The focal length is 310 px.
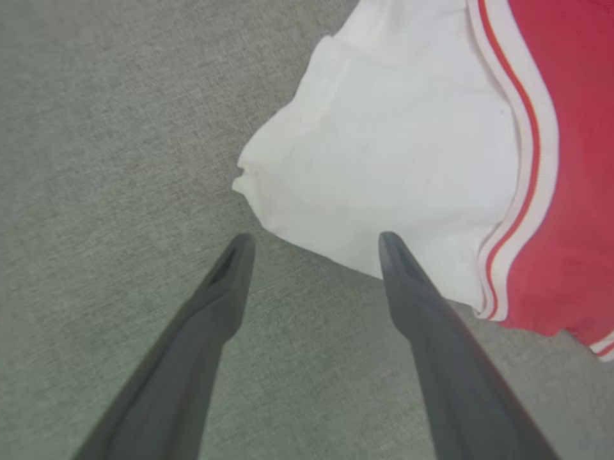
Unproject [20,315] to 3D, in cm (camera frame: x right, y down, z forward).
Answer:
(-12.1, 3.6, 13.7)

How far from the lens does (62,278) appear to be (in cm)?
13.8

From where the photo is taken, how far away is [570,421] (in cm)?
15.1

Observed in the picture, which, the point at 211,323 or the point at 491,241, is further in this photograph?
the point at 491,241

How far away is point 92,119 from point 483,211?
7.07 inches

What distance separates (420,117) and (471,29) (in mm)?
53

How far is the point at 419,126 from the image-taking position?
0.439 feet

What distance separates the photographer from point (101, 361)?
0.137 m

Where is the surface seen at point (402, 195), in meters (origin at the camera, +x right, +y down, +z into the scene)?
(0.041, -0.015, 0.132)

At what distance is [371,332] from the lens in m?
0.141

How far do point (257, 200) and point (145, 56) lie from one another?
0.287ft

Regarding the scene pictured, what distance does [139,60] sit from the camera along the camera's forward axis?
0.145 metres

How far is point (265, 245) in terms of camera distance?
0.141 meters

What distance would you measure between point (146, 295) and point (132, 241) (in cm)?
2.4

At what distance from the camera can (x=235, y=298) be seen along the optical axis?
3.34 inches

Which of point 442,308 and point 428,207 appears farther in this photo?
point 428,207

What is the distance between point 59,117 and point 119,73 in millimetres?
33

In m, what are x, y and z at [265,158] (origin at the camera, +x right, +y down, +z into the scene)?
(-0.018, -0.031, 0.137)

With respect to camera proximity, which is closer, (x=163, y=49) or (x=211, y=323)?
(x=211, y=323)

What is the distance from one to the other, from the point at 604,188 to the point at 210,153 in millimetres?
186

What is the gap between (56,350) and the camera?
13.6cm
